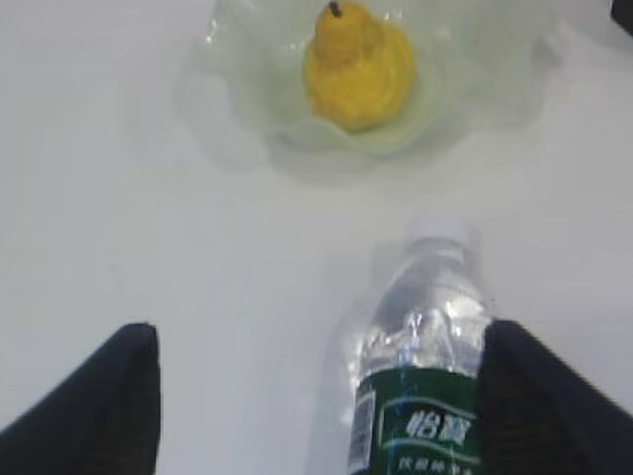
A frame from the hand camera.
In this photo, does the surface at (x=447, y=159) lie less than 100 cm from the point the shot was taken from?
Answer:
Yep.
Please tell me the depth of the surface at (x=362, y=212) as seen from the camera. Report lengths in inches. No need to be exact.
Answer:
17
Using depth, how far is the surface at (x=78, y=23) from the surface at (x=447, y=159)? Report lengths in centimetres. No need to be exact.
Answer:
33
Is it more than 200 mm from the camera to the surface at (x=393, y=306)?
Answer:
Yep.
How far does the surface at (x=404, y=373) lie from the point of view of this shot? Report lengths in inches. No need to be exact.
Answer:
12
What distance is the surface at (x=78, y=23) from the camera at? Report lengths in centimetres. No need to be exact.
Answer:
58
